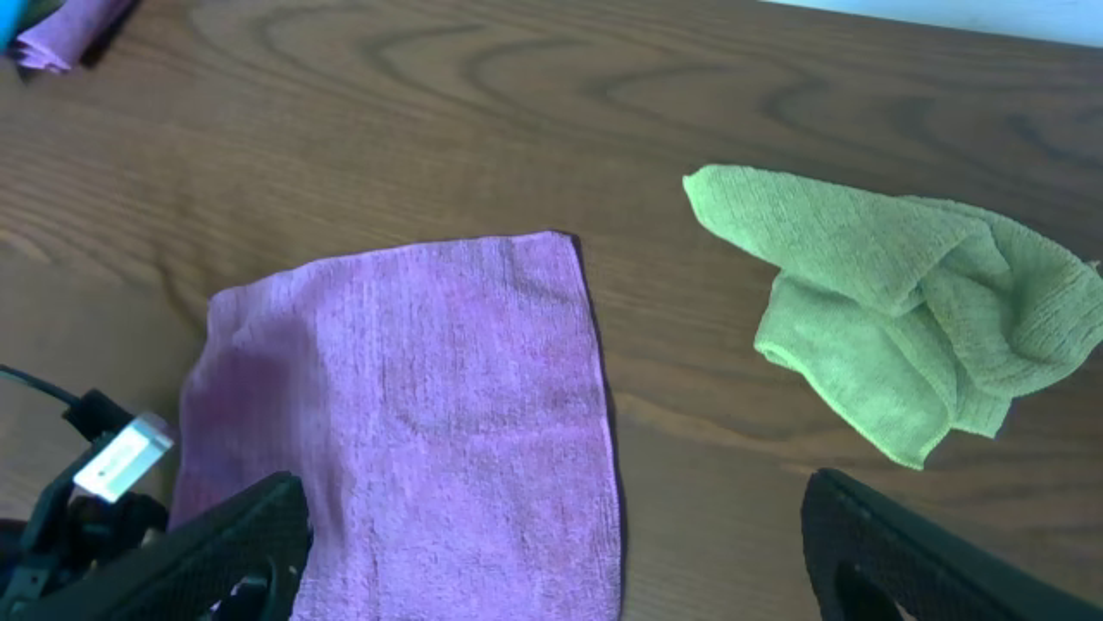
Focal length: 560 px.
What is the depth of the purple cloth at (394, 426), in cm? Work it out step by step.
Physical span ≈ 31.2 cm
Opposite edges: (181, 426), (607, 426)
Span in the image = 607 - 181 = 426 px
Depth = focal length · physical span / span in the image = 560 · 31.2 / 426 = 41.0 cm
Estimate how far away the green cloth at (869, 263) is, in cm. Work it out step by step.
Physical span ≈ 20.8 cm
Opposite edges: (754, 169), (1029, 393)
Span in the image = √((1029 - 754)² + (393 - 169)²) = 355 px
Depth = focal length · physical span / span in the image = 560 · 20.8 / 355 = 32.8 cm
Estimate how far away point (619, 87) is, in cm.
44.1
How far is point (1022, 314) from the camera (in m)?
0.337
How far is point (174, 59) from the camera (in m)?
0.498
